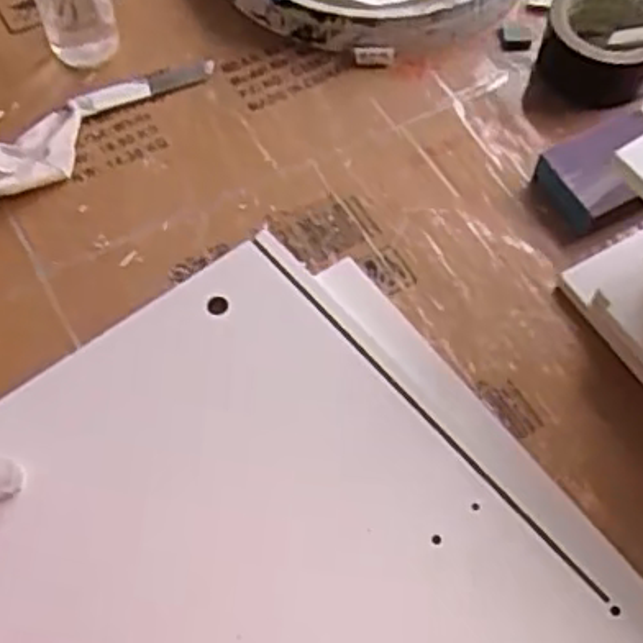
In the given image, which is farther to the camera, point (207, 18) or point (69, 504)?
point (207, 18)

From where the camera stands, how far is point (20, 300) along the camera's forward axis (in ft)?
2.127

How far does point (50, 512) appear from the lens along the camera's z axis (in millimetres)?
556

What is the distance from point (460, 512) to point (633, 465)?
0.475 ft

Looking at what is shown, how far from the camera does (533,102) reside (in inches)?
30.82

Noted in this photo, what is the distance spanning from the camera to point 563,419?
626 millimetres

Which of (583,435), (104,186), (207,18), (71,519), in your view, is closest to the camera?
(71,519)

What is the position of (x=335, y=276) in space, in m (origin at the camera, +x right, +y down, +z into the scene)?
(0.010, -0.030, 0.635)

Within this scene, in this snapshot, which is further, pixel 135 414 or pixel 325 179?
pixel 325 179

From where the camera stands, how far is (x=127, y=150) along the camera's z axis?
0.714 m

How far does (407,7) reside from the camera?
2.479 ft

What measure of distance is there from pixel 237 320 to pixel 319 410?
0.082 m

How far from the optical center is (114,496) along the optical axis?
0.565m

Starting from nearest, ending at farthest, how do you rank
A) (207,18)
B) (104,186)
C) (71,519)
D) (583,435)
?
(71,519)
(583,435)
(104,186)
(207,18)

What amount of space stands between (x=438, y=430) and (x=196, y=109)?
340 mm

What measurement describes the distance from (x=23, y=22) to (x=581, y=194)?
0.451 meters

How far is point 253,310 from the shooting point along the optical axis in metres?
0.609

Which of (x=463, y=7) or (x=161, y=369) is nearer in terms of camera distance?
(x=161, y=369)

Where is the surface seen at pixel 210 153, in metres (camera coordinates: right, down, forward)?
(-0.084, -0.127, 0.723)

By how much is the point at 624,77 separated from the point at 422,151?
6.66 inches

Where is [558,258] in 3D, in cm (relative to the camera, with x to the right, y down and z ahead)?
(17.6, -4.7, 68.9)

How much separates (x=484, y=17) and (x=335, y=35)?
128 millimetres

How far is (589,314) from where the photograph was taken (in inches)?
25.42
